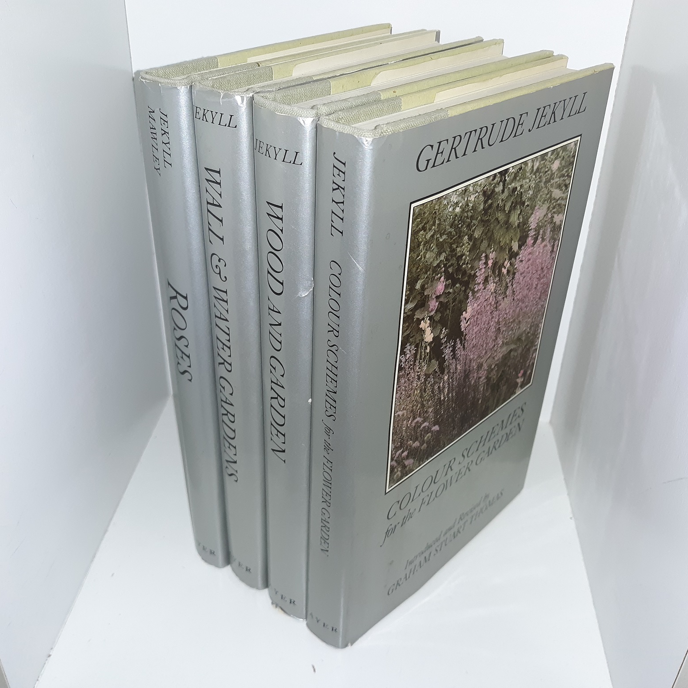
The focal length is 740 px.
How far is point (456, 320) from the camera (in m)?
0.295
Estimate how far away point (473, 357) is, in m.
0.295
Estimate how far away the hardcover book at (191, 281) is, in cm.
34.7
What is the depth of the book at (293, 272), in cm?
32.2
